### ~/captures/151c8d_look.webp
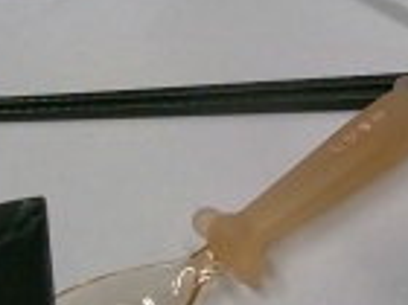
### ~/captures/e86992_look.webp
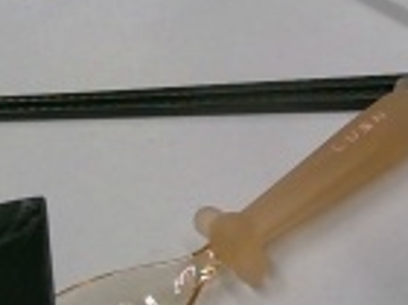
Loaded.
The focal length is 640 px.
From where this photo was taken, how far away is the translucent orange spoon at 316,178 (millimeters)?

Its depth is about 178 millimeters.

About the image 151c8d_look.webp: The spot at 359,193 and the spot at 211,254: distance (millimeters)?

approx 47 millimeters

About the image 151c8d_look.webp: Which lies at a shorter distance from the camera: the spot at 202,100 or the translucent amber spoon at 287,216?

Going with the translucent amber spoon at 287,216.

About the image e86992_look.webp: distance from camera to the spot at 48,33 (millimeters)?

Around 284 millimeters.

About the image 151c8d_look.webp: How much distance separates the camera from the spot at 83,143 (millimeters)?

The spot at 83,143 sits about 225 millimeters away.

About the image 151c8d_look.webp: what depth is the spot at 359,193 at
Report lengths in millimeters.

180 millimeters from the camera.

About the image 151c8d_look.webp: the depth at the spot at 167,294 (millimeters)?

I'd estimate 171 millimeters.

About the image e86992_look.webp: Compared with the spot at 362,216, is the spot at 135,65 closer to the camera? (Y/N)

N.

